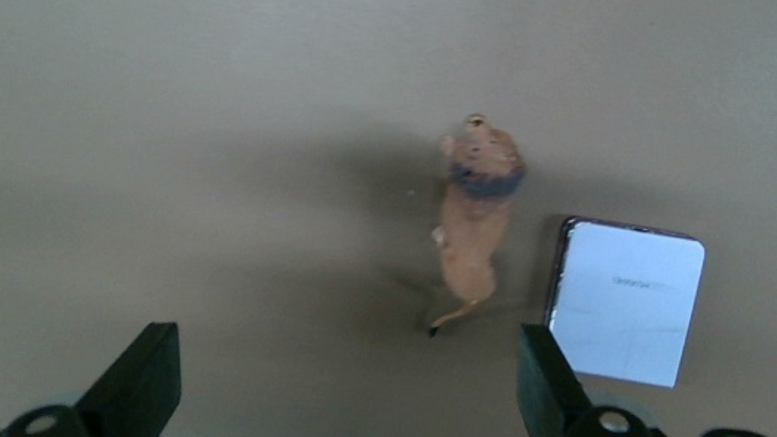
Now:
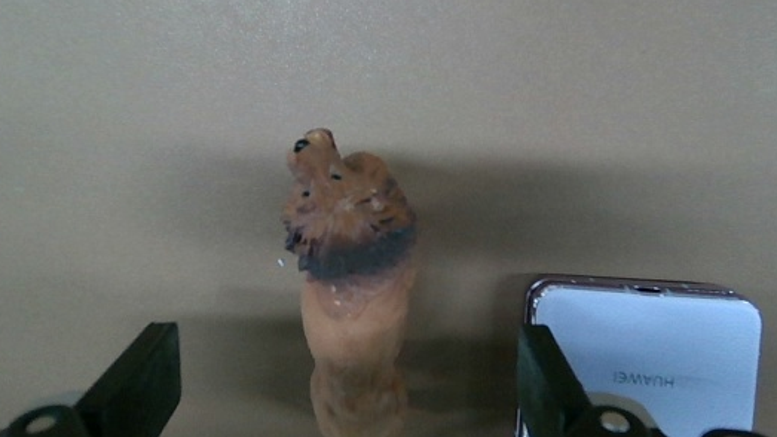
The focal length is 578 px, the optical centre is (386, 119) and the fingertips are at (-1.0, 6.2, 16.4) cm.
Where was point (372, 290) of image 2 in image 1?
[500, 205]
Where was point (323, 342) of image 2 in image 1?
[459, 235]
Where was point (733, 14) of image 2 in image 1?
[712, 65]
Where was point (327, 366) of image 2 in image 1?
[460, 249]
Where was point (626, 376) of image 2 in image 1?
[620, 280]
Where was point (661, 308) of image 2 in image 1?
[647, 241]
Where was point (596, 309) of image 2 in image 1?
[606, 238]
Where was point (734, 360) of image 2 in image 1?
[686, 275]
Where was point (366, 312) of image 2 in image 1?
[489, 219]
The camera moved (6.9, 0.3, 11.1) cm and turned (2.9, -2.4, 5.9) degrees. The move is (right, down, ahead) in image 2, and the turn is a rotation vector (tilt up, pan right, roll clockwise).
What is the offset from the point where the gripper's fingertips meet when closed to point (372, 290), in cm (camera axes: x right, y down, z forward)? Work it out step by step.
In image 1: (500, 205)
Lens distortion: small
Without the rotation = (500, 205) rotated by (-2.9, 2.4, -5.9) degrees = (536, 222)
Disparity in x = 536 - 372 = 164 px
Pixels from centre = 536 - 386 = 150 px
Depth = (focal length × move right - pixels from centre × move ahead) / disparity = (578 × 6.9 - 150 × 11.1) / 164 = (3988.2 - 1665) / 164 = 2323.2 / 164 = 14.2 cm
Right of the camera = (x - centre x) × depth / focal length = (372 - 386) × 14.2 / 578 = -0.3 cm
Down from the camera = (y - centre y) × depth / focal length = (290 - 119) × 14.2 / 578 = 4.2 cm
Offset = (right, down, depth) - fingertips = (-0.3, 4.2, 14.2) - (-1.0, 6.2, 16.4) = (0.7, -2.0, -2.2) cm
If I closed now, would that point be between the fingertips? no
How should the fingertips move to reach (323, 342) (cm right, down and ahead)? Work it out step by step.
In image 1: (459, 235)
Lens distortion: small
Without the rotation = (459, 235) rotated by (-2.9, 2.4, -5.9) degrees = (498, 257)
Disparity in x = 498 - 323 = 175 px
Pixels from centre = 498 - 386 = 112 px
Depth = (focal length × move right - pixels from centre × move ahead) / disparity = (578 × 6.9 - 112 × 11.1) / 175 = (3988.2 - 1243.2) / 175 = 2745 / 175 = 15.7 cm
Right of the camera = (x - centre x) × depth / focal length = (323 - 386) × 15.7 / 578 = -1.7 cm
Down from the camera = (y - centre y) × depth / focal length = (342 - 119) × 15.7 / 578 = 6.1 cm
Offset = (right, down, depth) - fingertips = (-1.7, 6.1, 15.7) - (-1.0, 6.2, 16.4) = (-0.7, -0.1, -0.7) cm
If I closed now, would that point be between the fingertips? yes
